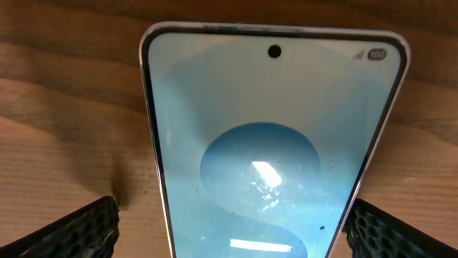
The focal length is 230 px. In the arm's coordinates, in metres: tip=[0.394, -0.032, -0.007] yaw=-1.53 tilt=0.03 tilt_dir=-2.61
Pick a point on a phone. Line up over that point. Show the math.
Phone: pixel (270, 96)
Where the gripper would land: (228, 211)
Offset right in the picture ≈ 0.011 m
Offset up in the picture ≈ 0.053 m
Picture right, in the arm's axes = (cos(yaw), sin(yaw)) = (cos(-1.53), sin(-1.53)) = (0.041, -0.999)
Picture up, in the arm's axes = (-sin(yaw), cos(yaw)) = (0.999, 0.041)
Move = offset right · picture right + offset up · picture up = 0.011 · (0.041, -0.999) + 0.053 · (0.999, 0.041) = (0.053, -0.009) m
Target = tip + move = (0.394, -0.032) + (0.053, -0.009) = (0.447, -0.041) m
Length of the move = √(0.053² + (-0.009)²) = 0.054 m
Lined up to begin with (within 0.02 m)? 0.054 ≥ 0.02, so no
